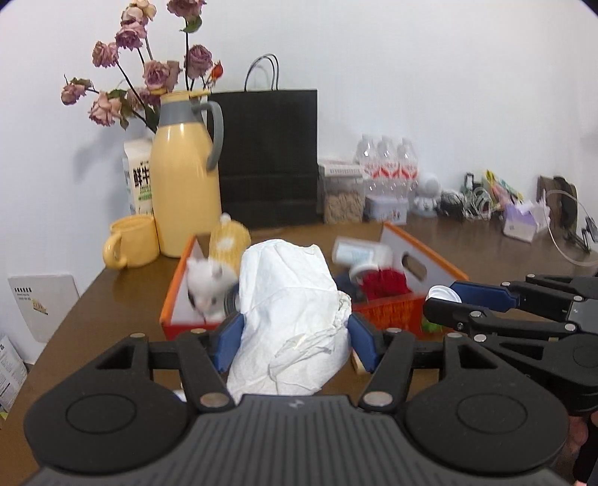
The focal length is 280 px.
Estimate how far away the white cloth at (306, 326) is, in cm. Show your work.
Real size ≈ 5.4 cm
Edges: (244, 319), (347, 331)
Size in pixels = sqrt((347 - 244)^2 + (331 - 319)^2) = 104 px
Depth = focal length * real size / size in pixels = 280 * 5.4 / 104 = 14.5 cm
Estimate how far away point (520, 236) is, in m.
0.597
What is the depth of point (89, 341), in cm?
27.3
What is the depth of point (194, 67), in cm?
43.8
